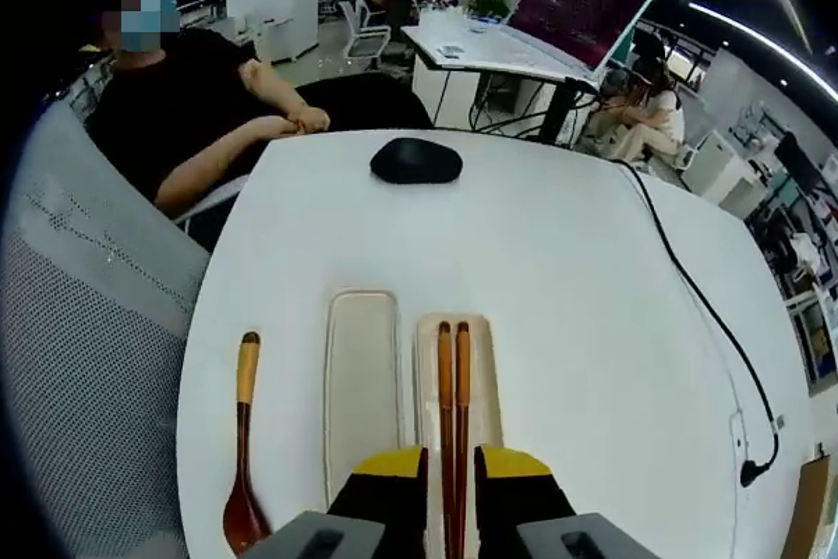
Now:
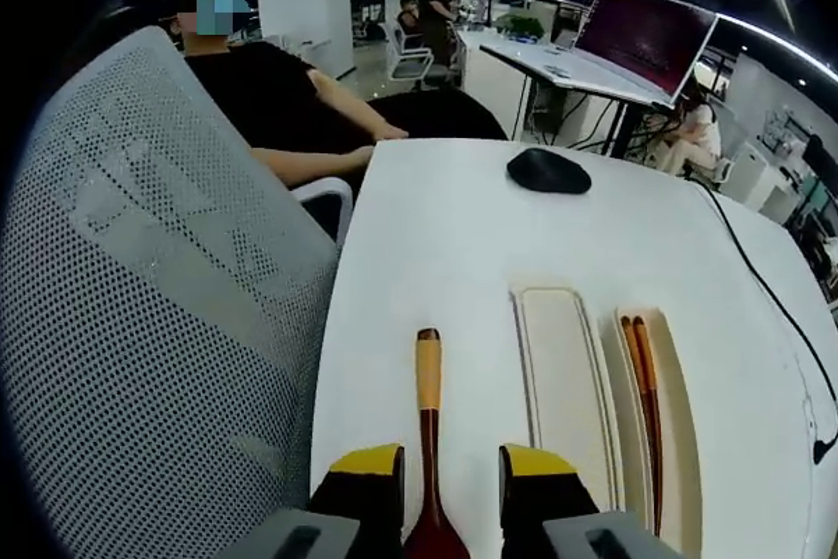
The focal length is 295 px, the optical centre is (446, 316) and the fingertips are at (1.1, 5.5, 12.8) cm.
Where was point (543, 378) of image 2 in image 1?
[339, 383]
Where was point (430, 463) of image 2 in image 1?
[241, 447]
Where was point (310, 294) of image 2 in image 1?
[181, 301]
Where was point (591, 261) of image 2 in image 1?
[436, 259]
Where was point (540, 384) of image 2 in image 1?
[335, 388]
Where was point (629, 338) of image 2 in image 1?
[444, 346]
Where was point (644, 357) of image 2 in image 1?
[460, 368]
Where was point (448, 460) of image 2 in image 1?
[256, 446]
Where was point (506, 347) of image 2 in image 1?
[313, 351]
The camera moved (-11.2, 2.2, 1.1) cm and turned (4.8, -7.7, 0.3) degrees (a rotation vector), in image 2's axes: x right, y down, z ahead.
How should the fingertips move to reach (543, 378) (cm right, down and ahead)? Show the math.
In image 1: (339, 383)
Lens distortion: too large to triangulate
Estimated depth ≈ 18.3 cm
Right of the camera ≈ 6.4 cm
Down from the camera ≈ 4.1 cm
From the fingertips = (right, down, depth) - fingertips = (6.4, 4.1, 18.3) - (1.1, 5.5, 12.8) = (5.3, -1.4, 5.5) cm
Between the fingers? no
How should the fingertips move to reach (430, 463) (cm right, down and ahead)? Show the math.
In image 1: (241, 447)
Lens distortion: too large to triangulate
Estimated depth ≈ 15.3 cm
Right of the camera ≈ -0.9 cm
Down from the camera ≈ 8.4 cm
From the fingertips = (right, down, depth) - fingertips = (-0.9, 8.4, 15.3) - (1.1, 5.5, 12.8) = (-2.0, 2.9, 2.5) cm
Between the fingers? no
